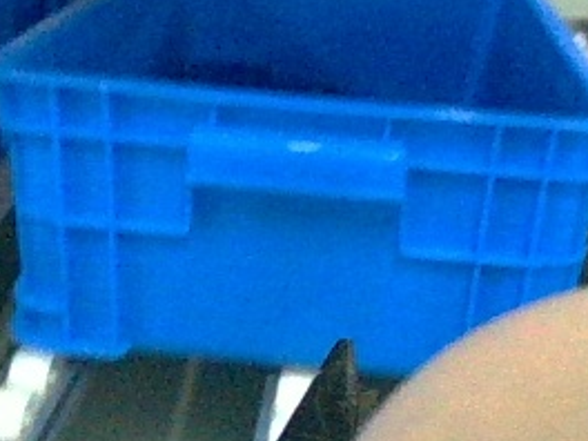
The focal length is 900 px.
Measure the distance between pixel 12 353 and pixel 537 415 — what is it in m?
0.49

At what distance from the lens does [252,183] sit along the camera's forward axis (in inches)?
16.85

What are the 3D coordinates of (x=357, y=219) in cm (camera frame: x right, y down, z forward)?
(3.3, -0.1, 45.1)

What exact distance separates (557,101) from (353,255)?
17.7 cm

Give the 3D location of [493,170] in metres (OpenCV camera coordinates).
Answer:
(0.097, -0.024, 0.426)

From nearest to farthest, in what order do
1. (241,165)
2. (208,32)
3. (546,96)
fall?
(241,165) < (546,96) < (208,32)

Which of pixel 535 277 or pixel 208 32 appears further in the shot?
pixel 208 32

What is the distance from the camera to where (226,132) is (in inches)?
16.83

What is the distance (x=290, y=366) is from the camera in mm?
510

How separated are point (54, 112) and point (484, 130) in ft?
0.68

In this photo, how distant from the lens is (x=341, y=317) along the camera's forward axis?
1.585ft

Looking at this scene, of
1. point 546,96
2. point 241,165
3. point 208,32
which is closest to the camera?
point 241,165

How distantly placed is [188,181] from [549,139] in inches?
6.86

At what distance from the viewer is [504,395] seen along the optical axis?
82 millimetres

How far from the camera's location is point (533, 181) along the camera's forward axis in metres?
0.43

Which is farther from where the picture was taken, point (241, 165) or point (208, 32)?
point (208, 32)

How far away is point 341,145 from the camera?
422 mm

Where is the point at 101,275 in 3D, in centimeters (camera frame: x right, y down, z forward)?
(-10.0, 2.8, 48.1)

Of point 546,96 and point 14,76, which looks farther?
point 546,96

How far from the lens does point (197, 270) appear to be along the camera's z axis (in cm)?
47.7

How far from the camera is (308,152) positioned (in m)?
0.42

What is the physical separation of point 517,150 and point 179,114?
164 mm

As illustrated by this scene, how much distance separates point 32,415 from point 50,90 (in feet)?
0.56
